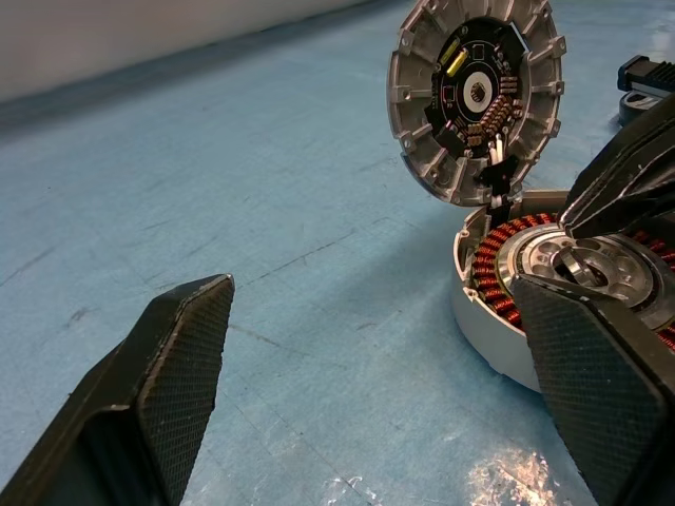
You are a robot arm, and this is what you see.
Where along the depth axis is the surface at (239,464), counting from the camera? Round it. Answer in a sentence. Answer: The distance from the camera to the surface at (239,464) is 0.14 m.
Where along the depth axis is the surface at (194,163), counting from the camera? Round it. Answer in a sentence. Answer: The distance from the camera to the surface at (194,163) is 0.31 m.
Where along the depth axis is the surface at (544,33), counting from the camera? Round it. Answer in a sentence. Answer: The distance from the camera to the surface at (544,33) is 0.17 m.
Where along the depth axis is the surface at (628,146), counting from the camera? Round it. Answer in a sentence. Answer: The distance from the camera to the surface at (628,146) is 0.13 m.
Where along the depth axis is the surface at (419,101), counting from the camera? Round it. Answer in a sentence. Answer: The distance from the camera to the surface at (419,101) is 0.15 m.
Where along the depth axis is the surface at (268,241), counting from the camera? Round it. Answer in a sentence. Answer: The distance from the camera to the surface at (268,241) is 0.23 m.
